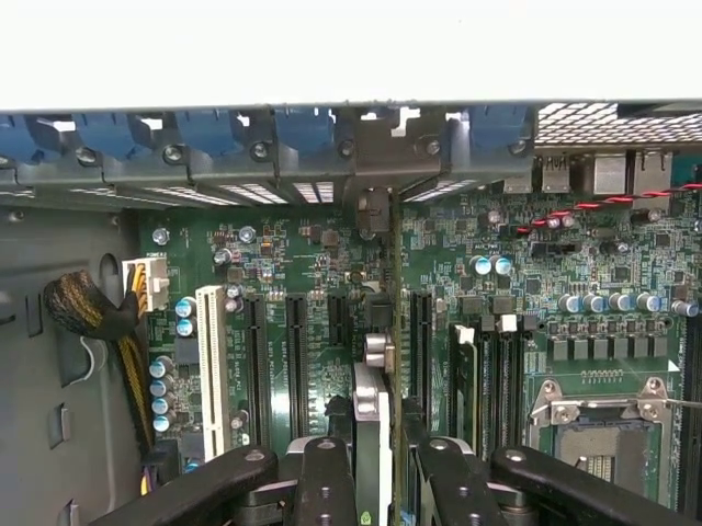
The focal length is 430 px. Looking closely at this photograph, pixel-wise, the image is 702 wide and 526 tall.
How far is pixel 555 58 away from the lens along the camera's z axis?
0.200 feet

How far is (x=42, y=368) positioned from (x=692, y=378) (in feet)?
0.97

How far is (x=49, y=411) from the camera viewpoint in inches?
6.01

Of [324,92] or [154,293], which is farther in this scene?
[154,293]

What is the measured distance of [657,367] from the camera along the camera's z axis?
22.3 centimetres

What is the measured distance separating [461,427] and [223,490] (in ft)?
0.53

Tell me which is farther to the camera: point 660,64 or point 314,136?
point 314,136

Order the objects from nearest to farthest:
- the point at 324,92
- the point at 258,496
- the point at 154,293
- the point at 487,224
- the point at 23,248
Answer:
1. the point at 324,92
2. the point at 258,496
3. the point at 23,248
4. the point at 154,293
5. the point at 487,224

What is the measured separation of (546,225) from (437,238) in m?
0.05

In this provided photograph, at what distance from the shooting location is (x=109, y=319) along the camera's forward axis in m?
0.15

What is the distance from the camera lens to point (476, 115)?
91 millimetres

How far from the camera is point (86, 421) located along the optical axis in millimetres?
174

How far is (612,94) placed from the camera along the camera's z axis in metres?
0.06

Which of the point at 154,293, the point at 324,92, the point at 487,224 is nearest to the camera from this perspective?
the point at 324,92

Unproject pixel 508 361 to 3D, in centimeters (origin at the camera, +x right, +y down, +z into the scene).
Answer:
(8.0, 4.7, 21.7)

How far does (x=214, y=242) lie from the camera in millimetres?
210

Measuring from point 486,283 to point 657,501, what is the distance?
0.499ft

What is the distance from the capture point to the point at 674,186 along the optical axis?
0.21 metres

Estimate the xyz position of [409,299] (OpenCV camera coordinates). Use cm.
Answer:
(3.0, 1.6, 21.5)

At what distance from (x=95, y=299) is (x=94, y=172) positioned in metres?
0.06

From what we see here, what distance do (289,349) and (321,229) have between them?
61 mm

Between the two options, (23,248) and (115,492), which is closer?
(23,248)

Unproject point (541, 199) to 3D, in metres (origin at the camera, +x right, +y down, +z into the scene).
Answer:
(0.095, -0.034, 0.213)
